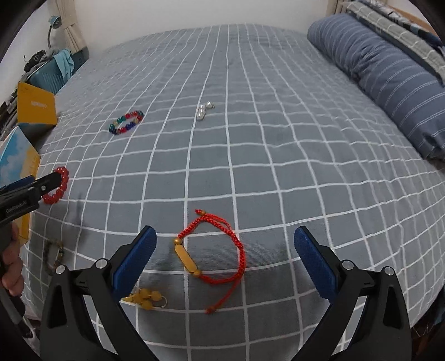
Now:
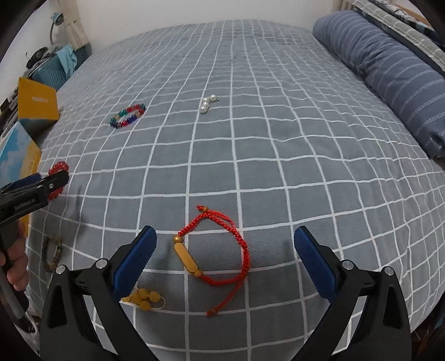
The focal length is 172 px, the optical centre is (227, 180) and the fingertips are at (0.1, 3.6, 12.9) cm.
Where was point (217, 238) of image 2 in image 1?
[215, 239]
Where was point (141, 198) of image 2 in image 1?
[141, 203]
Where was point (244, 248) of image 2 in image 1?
[240, 249]
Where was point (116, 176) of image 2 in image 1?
[116, 181]
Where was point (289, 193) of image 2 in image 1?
[283, 196]
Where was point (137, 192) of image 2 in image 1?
[137, 197]
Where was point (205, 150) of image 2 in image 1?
[202, 156]
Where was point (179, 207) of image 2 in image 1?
[178, 211]
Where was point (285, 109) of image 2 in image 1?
[279, 115]
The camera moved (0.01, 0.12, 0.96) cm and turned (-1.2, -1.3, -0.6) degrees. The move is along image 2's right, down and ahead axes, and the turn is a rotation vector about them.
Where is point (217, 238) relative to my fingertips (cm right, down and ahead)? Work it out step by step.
Same point in image 1: (215, 239)
Lens distortion: small
Corrected for the turn = (215, 239) rotated by (1.2, 1.3, 0.6) degrees = (218, 235)
Parallax in y = 235 − 238 = -3 px, too small to triangulate
Depth by eye ≈ 14.2 cm
Right of the camera = (x − centre x) × depth ÷ focal length = (217 − 227) × 14.2 ÷ 172 = -0.8 cm
Down from the camera = (y − centre y) × depth ÷ focal length = (238 − 180) × 14.2 ÷ 172 = 4.8 cm
From the fingertips = (right, down, depth) − fingertips = (-0.8, 4.8, 14.2) − (0.1, 3.6, 12.9) = (-0.9, 1.2, 1.3) cm
Between the fingers? maybe
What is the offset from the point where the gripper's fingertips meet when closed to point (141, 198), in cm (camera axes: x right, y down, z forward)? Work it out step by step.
Same point in image 1: (141, 203)
Lens distortion: too large to triangulate
Depth by eye ≈ 16.1 cm
Right of the camera ≈ -8.8 cm
Down from the camera ≈ 1.8 cm
From the fingertips = (right, down, depth) − fingertips = (-8.8, 1.8, 16.1) − (0.1, 3.6, 12.9) = (-8.9, -1.8, 3.2) cm
Between the fingers? no
